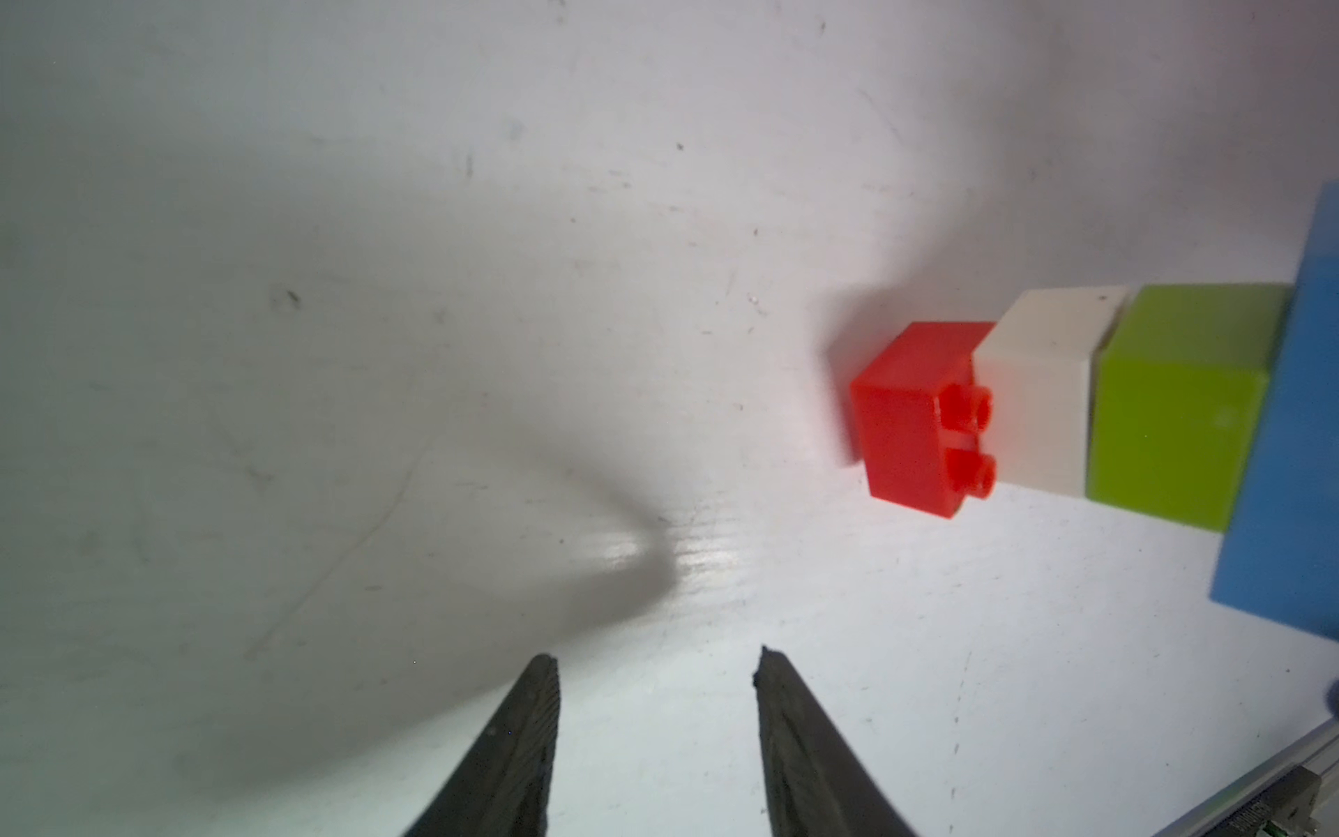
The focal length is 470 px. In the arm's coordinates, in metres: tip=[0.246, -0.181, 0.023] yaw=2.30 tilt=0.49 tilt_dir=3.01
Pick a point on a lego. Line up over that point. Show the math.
Lego: pixel (1189, 406)
Where the gripper would land: (639, 633)
Offset right in the picture ≈ 0.072 m
Offset up in the picture ≈ 0.054 m
Picture right, in the arm's axes = (cos(yaw), sin(yaw)) = (cos(2.30), sin(2.30)) = (-0.666, 0.746)
Picture up, in the arm's axes = (-sin(yaw), cos(yaw)) = (-0.746, -0.666)
Move = offset right · picture right + offset up · picture up = 0.072 · (-0.666, 0.746) + 0.054 · (-0.746, -0.666) = (-0.088, 0.018) m
Target = tip + move = (0.246, -0.181) + (-0.088, 0.018) = (0.158, -0.163) m
Distance to move = √((-0.088)² + 0.018²) = 0.090 m
Lined up already (within 0.02 m)? 0.090 ≥ 0.02, so no
